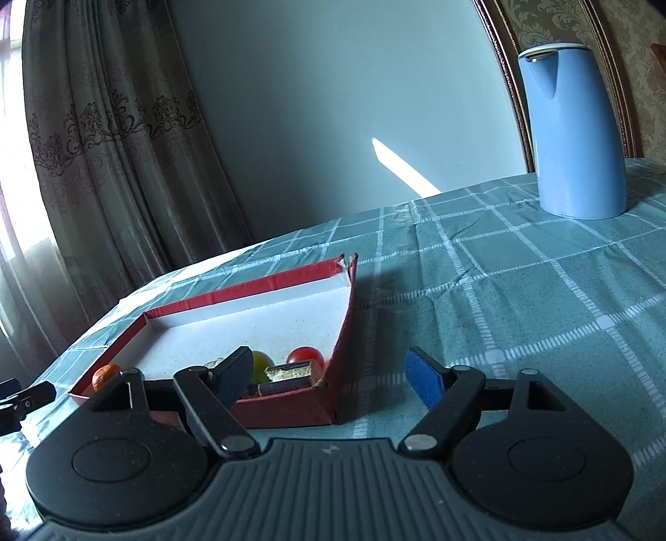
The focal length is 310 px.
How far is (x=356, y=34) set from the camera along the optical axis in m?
0.84

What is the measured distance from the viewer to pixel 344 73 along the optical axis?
0.94m

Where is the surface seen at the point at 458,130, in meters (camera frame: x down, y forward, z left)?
(-0.475, 0.870, -0.421)

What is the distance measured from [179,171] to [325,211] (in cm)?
65.7

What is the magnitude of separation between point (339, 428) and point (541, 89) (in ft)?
1.39

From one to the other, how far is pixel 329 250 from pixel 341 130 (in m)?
0.75

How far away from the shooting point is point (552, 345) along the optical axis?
16.2 centimetres

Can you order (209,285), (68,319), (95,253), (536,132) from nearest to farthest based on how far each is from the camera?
(536,132), (209,285), (68,319), (95,253)

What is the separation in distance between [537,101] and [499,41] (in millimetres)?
576

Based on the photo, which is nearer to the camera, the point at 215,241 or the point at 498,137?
the point at 498,137

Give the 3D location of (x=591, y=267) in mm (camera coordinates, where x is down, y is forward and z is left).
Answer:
(-9, 207, -236)

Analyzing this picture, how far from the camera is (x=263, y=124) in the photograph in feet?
3.80

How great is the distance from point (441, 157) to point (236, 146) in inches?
34.07

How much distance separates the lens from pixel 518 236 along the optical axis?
31.3 centimetres

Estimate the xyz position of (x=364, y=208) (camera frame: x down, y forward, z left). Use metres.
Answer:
(-0.261, 1.163, -0.133)

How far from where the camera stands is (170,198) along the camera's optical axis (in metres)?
1.05

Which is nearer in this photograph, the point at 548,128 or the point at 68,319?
the point at 548,128

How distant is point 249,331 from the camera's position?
1.062 feet

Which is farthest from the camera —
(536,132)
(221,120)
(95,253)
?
(221,120)

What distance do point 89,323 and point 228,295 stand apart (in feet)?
2.47

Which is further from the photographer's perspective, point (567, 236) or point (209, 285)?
point (209, 285)

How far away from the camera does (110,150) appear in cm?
82.1

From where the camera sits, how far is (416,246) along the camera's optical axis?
386 mm
